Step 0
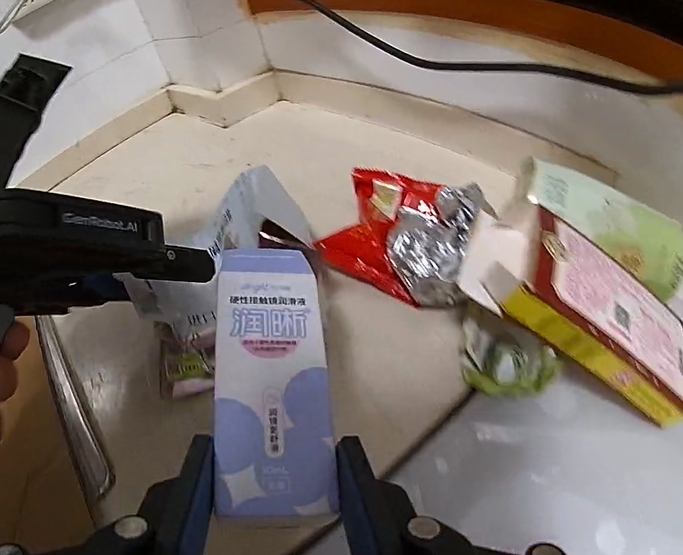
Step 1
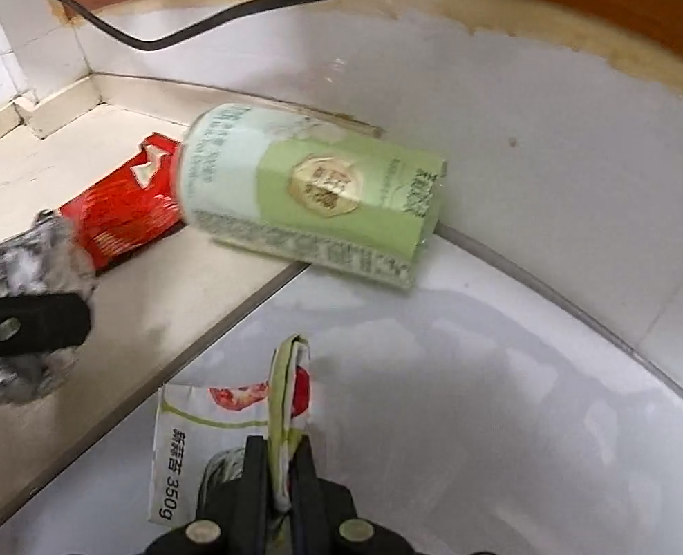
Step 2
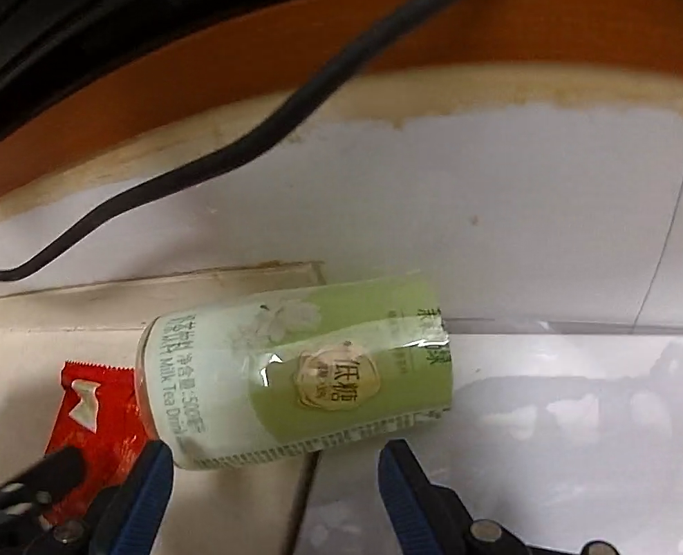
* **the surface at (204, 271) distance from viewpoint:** 0.20m
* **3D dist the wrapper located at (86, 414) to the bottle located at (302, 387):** 0.13m
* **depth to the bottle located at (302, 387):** 0.13m
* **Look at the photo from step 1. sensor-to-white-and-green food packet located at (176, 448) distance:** 0.11m
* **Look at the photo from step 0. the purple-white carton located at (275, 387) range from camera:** 0.12m
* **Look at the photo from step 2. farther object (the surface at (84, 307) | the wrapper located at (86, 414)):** the surface at (84, 307)
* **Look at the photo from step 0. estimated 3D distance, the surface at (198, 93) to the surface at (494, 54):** 0.37m
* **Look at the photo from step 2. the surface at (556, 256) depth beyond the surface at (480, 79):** 0.04m
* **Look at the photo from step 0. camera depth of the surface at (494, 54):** 0.26m
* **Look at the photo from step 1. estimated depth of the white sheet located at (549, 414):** 0.14m
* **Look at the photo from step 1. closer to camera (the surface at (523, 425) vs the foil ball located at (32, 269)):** the foil ball located at (32, 269)
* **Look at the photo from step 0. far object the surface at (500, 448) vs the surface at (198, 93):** the surface at (198, 93)
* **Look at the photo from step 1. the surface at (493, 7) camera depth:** 0.12m
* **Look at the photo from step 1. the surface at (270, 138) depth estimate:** 0.16m
